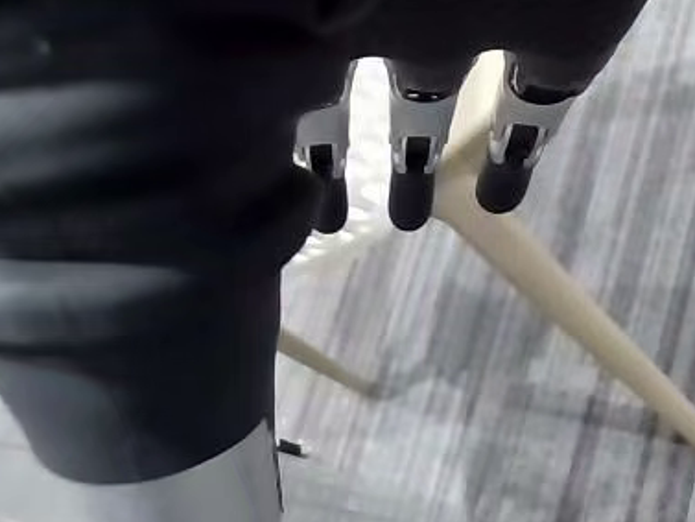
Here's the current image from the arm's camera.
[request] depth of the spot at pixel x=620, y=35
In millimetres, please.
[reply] 90
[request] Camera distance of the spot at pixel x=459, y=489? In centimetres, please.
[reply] 61.9
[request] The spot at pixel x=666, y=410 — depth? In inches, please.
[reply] 16.8
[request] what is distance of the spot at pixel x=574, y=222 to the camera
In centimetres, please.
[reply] 66.9
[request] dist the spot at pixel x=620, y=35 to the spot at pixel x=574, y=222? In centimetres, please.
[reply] 62.1
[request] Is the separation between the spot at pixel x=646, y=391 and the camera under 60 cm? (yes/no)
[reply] Yes.
